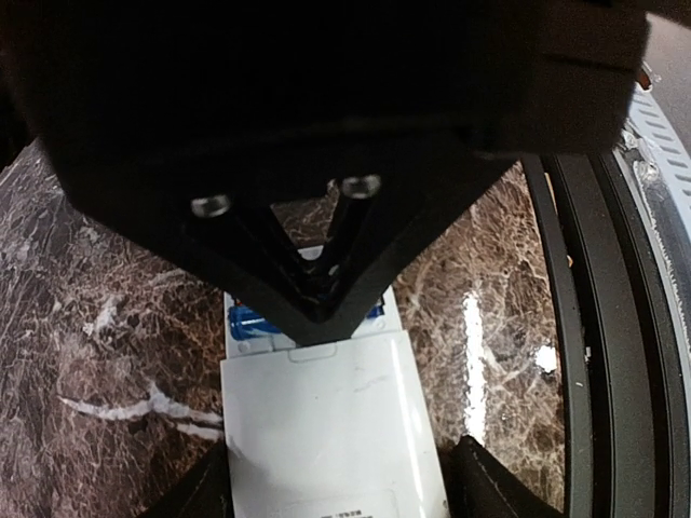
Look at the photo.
What is the lateral distance, with direction, from the gripper tips to the blue battery seen at x=248, y=324, in cm? Tell me briefly.
Answer: 2.7 cm left, roughly.
How far does the hand need to go straight ahead to be even with the blue battery seen at x=248, y=324, in cm? Tell me briefly.
Answer: 2.3 cm from the fingertips.
